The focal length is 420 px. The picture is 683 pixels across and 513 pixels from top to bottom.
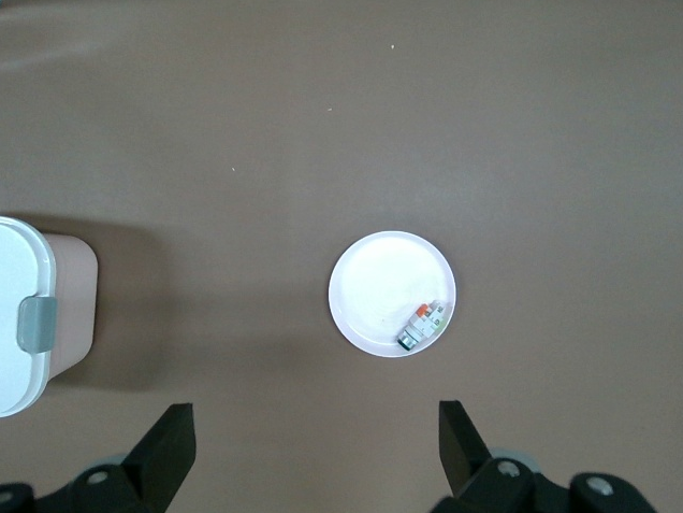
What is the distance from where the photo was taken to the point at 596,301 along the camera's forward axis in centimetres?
60.7

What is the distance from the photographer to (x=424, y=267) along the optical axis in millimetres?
611

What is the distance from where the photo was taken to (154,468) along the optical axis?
0.118 meters

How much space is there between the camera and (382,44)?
1.970 feet

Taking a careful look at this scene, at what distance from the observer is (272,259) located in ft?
2.039

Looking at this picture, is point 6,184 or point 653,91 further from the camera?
point 6,184

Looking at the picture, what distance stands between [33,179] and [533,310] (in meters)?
0.777

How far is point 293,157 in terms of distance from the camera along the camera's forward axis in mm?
613

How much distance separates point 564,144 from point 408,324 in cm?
34.6

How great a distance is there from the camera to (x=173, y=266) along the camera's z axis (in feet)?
2.058

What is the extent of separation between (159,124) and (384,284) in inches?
16.18

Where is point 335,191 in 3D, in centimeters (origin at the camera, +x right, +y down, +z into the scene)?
(-0.9, -9.5, 61.3)

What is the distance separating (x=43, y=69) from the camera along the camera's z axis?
2.034 ft

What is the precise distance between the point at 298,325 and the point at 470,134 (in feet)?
1.241

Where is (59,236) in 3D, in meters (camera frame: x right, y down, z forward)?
(-0.398, -0.029, 0.585)

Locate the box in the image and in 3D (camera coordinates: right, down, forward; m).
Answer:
(19, 323), at (-0.371, 0.077, 0.477)
